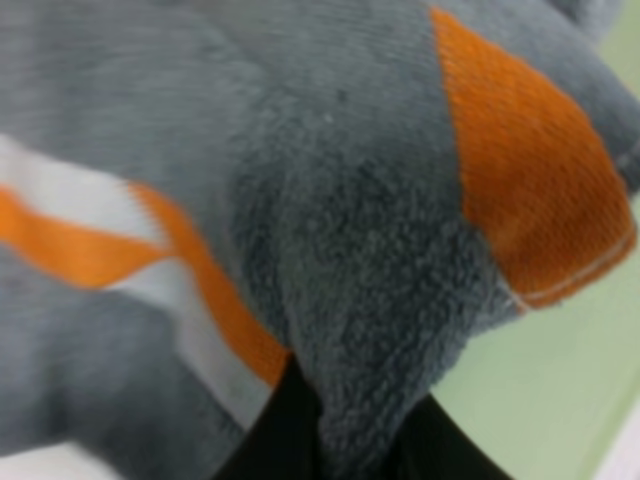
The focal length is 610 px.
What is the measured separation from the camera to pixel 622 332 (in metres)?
0.369

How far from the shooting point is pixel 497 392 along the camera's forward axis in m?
0.324

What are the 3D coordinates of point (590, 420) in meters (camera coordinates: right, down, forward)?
(0.171, 0.115, 0.393)

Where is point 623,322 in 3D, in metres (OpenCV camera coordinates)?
(0.179, 0.048, 0.365)

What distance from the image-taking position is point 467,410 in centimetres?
31.5

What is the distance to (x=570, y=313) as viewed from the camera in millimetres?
331

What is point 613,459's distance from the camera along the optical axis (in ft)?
1.429

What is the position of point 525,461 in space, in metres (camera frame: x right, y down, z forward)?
(0.122, 0.132, 0.368)

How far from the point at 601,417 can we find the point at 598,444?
2.6 cm

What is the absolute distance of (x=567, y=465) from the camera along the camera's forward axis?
401 millimetres

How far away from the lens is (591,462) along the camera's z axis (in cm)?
41.8

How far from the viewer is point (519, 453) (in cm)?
36.0

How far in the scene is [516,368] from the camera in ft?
1.065

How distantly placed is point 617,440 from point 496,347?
0.612 ft
